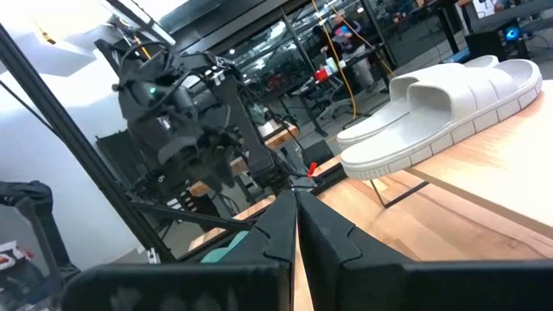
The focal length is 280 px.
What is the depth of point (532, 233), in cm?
33.7
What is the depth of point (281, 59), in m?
4.552
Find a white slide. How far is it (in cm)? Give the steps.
Pixel: (461, 103)
Endpoints: (341, 160), (534, 63)
Apparent size = sqrt((534 - 341)^2 + (160 - 63)^2) = 216 px
Actual size: about 24.7 cm
Depth = focal length * actual size / apparent size = 280 * 24.7 / 216 = 32.0 cm
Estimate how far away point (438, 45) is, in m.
4.512
